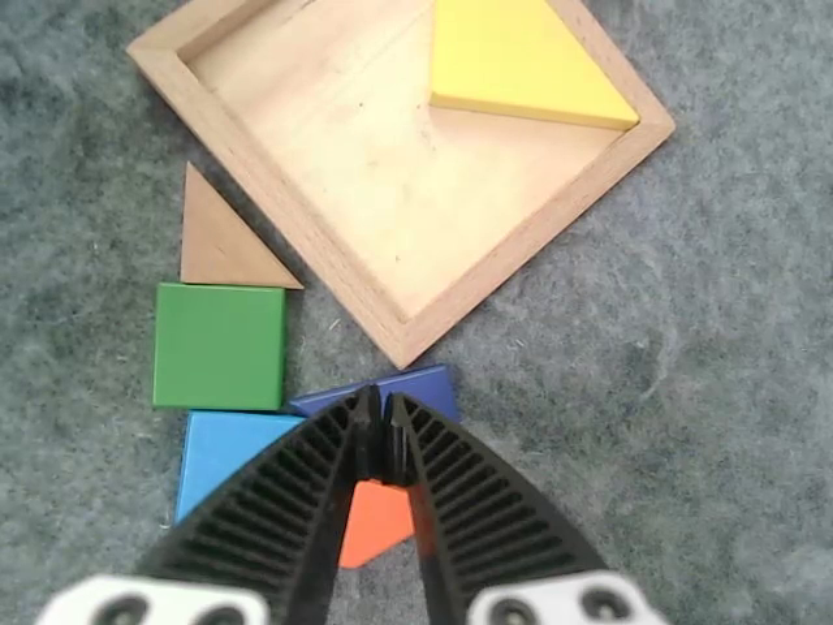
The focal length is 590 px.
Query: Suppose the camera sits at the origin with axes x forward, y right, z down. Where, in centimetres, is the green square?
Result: (17.8, -5.8, 0.8)
